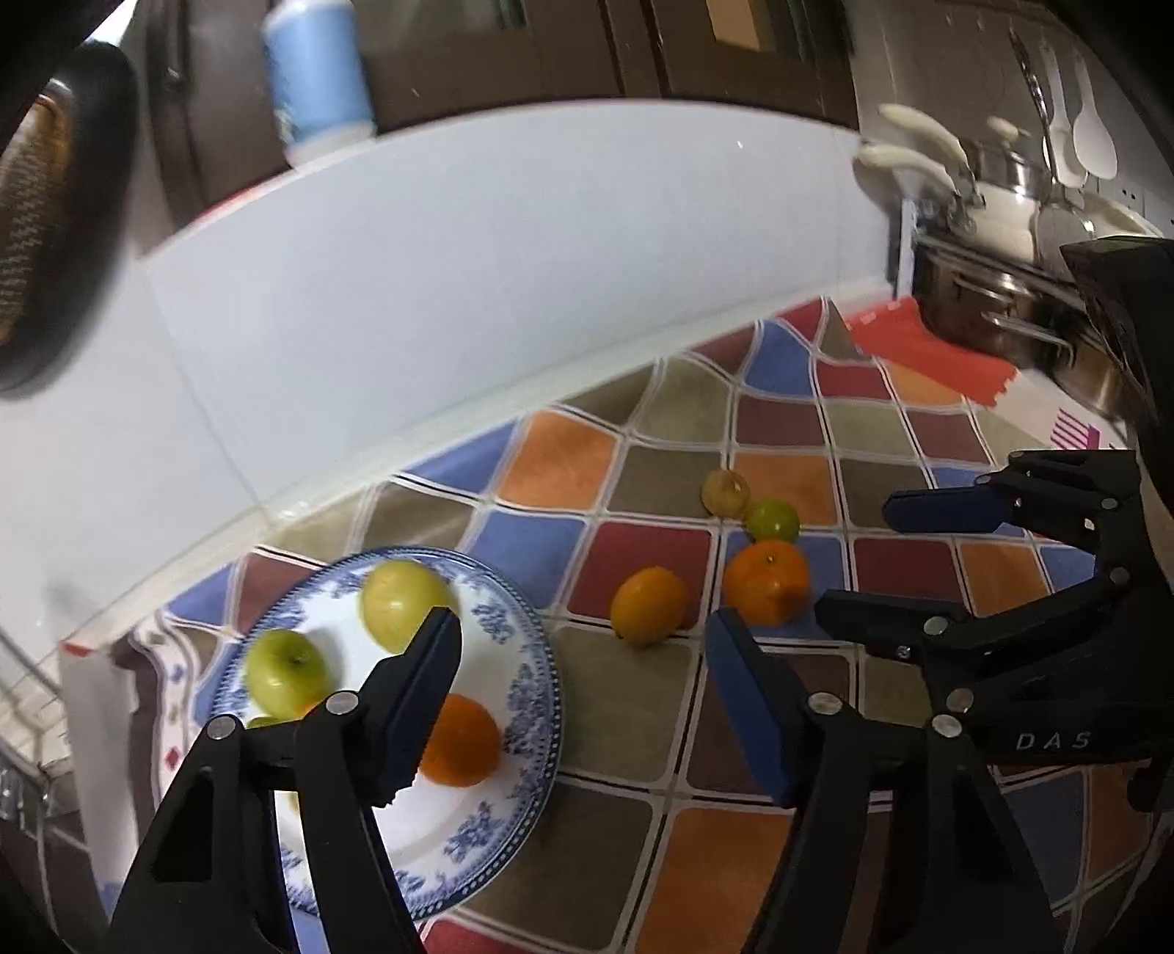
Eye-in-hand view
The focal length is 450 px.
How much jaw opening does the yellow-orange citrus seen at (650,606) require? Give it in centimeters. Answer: 4.0 centimeters
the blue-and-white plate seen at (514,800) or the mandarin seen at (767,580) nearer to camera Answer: the blue-and-white plate
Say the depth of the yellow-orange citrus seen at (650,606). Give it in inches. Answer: 7.6 inches
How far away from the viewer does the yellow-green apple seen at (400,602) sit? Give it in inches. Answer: 7.7 inches
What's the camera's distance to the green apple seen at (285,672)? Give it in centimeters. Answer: 17.3 centimeters
